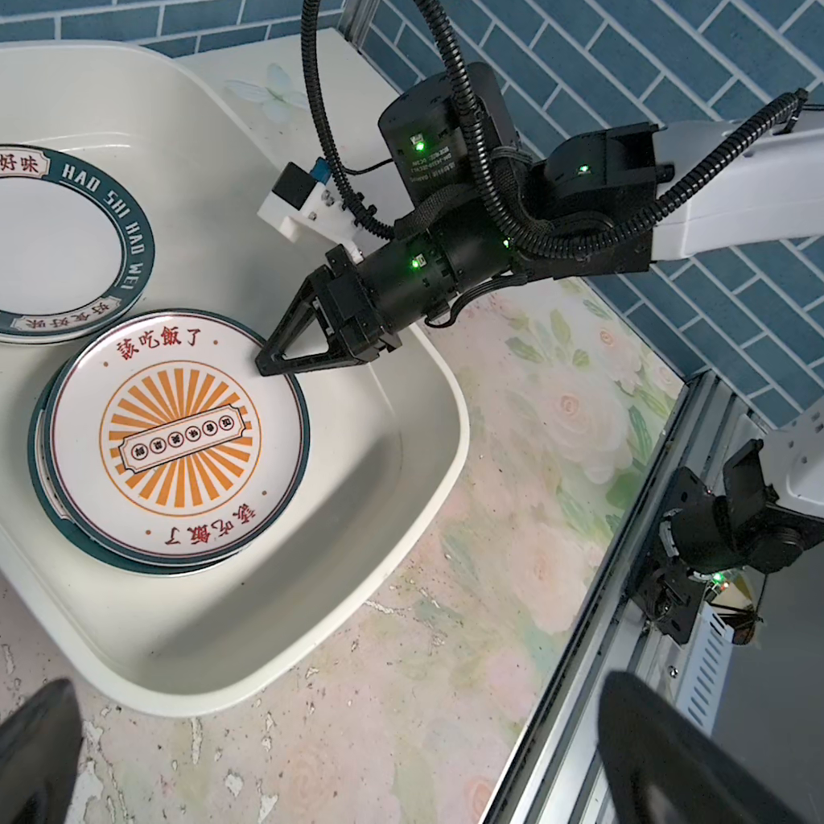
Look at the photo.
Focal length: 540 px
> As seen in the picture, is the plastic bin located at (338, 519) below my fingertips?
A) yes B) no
B
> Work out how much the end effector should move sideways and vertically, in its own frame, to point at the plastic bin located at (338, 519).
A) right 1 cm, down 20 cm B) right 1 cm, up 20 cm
A
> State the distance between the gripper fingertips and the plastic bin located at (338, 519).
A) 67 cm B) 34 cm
B
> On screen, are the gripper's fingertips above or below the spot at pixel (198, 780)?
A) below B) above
B
